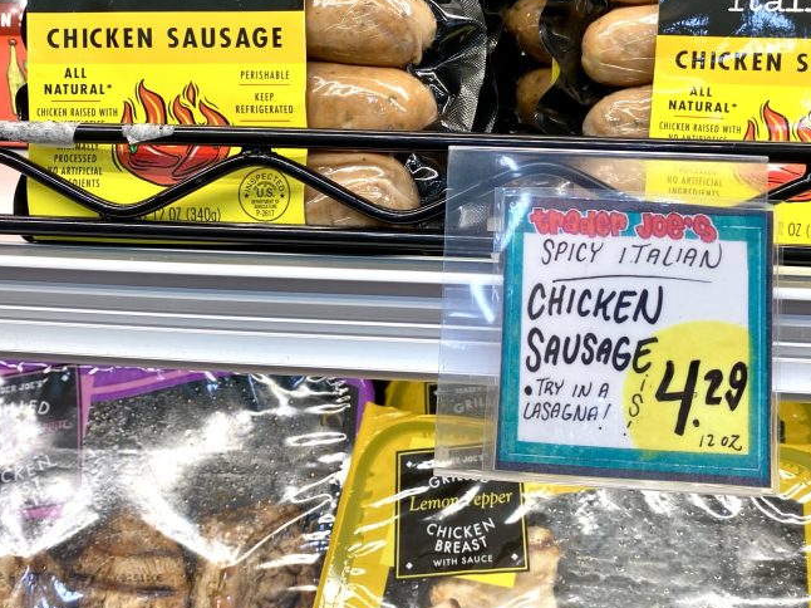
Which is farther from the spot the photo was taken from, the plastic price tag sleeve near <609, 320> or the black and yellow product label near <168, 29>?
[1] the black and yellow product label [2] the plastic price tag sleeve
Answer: 1
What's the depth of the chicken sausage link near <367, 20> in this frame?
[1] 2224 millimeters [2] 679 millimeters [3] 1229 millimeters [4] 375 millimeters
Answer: 4
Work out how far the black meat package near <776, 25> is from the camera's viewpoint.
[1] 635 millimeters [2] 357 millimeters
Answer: 2
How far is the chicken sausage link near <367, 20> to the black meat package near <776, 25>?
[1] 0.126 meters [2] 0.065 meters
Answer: 1
